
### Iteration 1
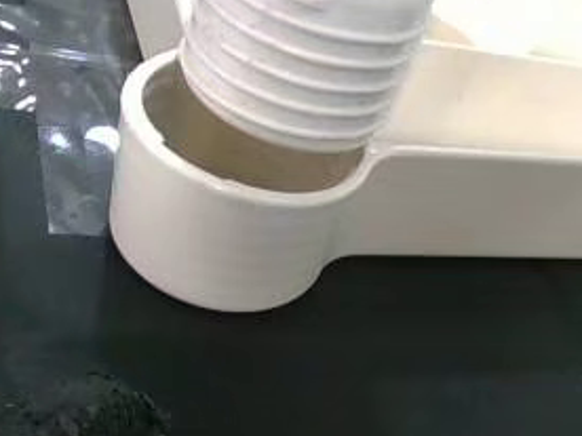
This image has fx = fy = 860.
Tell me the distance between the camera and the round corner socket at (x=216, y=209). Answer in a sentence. The round corner socket at (x=216, y=209) has a depth from the camera of 180 millimetres.

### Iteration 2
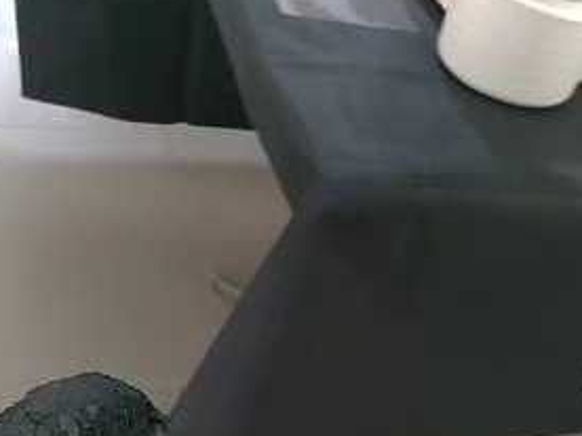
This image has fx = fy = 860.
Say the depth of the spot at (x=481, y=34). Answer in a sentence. The estimated depth of the spot at (x=481, y=34) from the camera is 304 millimetres.
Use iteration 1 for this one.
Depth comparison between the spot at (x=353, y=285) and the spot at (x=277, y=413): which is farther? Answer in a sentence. Of the spot at (x=353, y=285) and the spot at (x=277, y=413), the one sitting further away is the spot at (x=353, y=285).
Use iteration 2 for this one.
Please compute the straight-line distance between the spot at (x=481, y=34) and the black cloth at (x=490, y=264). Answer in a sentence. distance from the spot at (x=481, y=34) to the black cloth at (x=490, y=264) is roughly 85 millimetres
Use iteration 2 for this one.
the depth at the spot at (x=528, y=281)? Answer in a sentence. The camera is separated from the spot at (x=528, y=281) by 279 millimetres.
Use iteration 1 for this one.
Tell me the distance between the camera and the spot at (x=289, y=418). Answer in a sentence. The picture puts the spot at (x=289, y=418) at a depth of 180 millimetres.
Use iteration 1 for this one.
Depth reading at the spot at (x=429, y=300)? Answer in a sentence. The camera depth at the spot at (x=429, y=300) is 214 millimetres.
